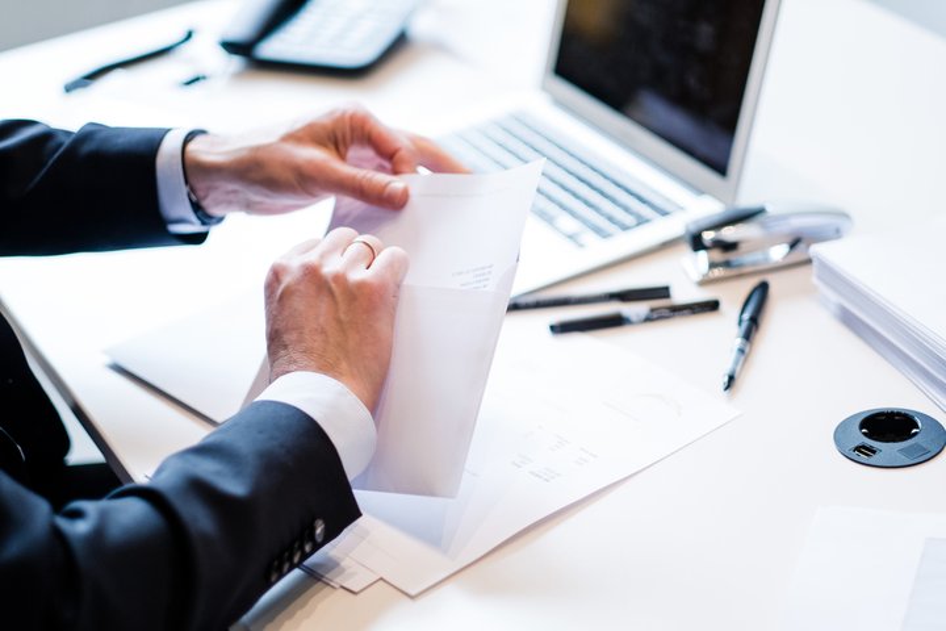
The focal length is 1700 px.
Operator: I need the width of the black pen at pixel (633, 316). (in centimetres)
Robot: 1 centimetre
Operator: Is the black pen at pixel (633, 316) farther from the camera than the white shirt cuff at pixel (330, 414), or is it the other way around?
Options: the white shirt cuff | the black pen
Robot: the black pen
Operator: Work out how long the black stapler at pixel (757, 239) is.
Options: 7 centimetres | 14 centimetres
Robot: 14 centimetres
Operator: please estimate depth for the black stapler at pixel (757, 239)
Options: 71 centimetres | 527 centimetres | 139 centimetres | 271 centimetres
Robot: 139 centimetres
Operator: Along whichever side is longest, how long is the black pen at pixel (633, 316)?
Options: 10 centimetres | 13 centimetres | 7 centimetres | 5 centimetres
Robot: 13 centimetres
